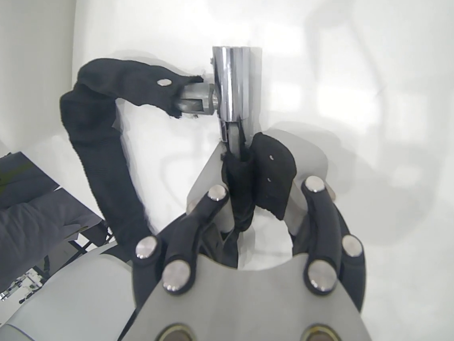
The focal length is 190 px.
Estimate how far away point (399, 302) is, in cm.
14.0
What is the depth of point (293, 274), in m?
0.057
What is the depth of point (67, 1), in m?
0.111
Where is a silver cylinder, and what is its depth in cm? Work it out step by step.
Pixel: (231, 62)
Edge pixels: (229, 122), (231, 47)
Apparent size = √((231 - 229)² + (122 - 47)²) = 75 px
Real size ≈ 3.3 cm
Distance from the camera = focal length × real size / apparent size = 190 × 3.3 / 75 = 8.4 cm
